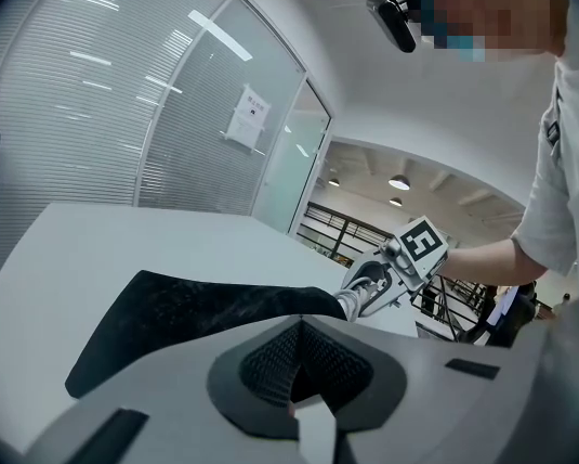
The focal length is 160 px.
1. Distance, the surface at (287,142) to the surface at (290,163)?
0.27 m
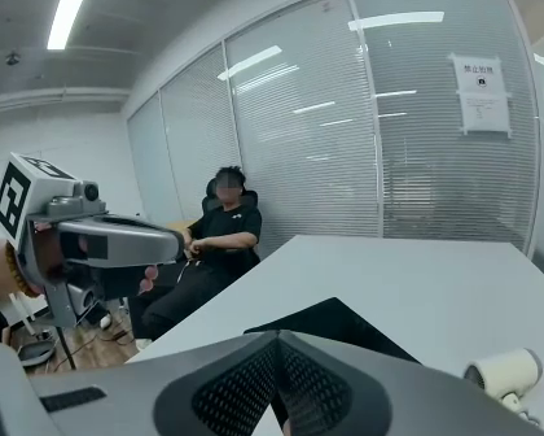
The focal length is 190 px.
2. Distance, the surface at (372,165) to the surface at (192,209)?
1.92 m
